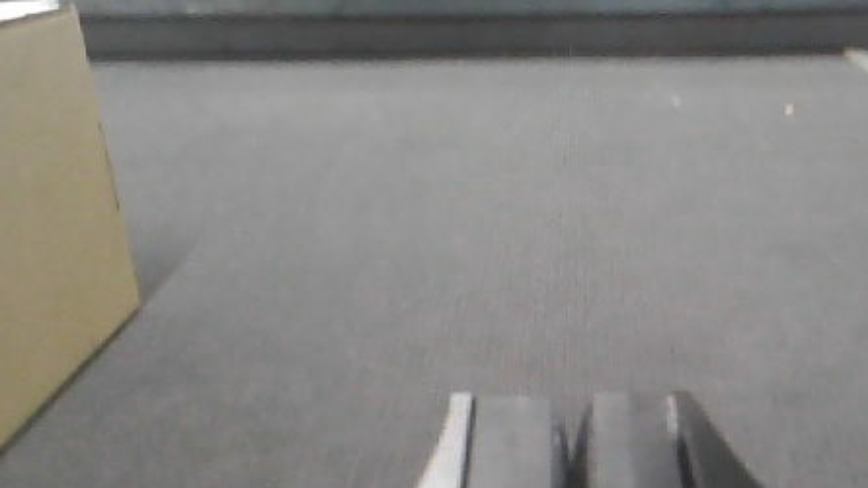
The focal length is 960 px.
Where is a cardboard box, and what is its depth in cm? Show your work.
Position in the image: (36, 262)
Opposite edges: (38, 2), (38, 408)
Size in pixels = 408 - 2 = 406 px
True size ≈ 17.0 cm
Depth = focal length × true size / size in pixels = 960 × 17.0 / 406 = 40.2 cm
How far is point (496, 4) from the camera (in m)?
0.994
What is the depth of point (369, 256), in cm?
55.0
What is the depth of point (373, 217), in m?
0.607
